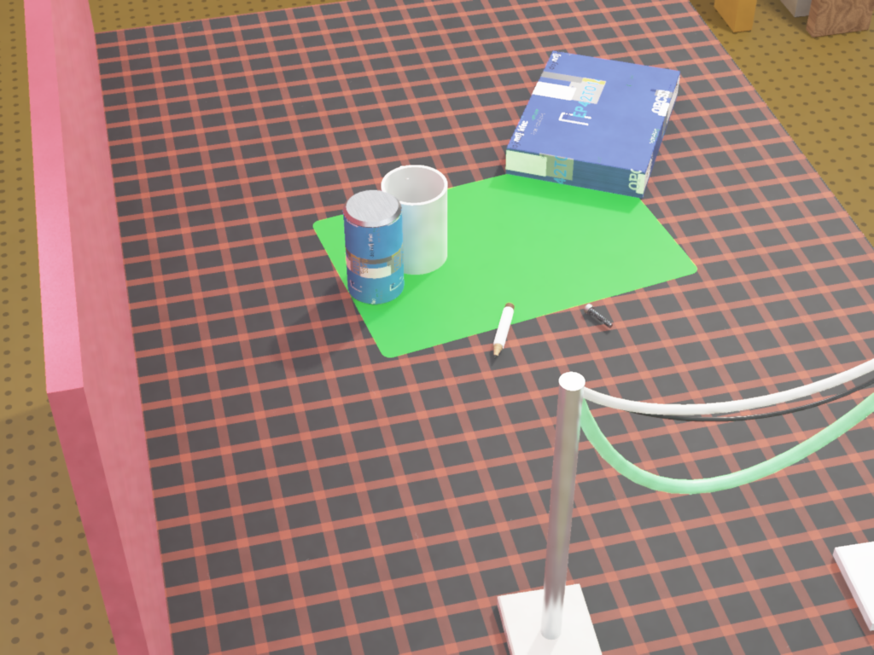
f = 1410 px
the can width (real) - 6 centimetres
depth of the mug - 161 centimetres
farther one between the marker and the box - The box
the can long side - 13 centimetres
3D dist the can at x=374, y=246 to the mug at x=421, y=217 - 8 centimetres
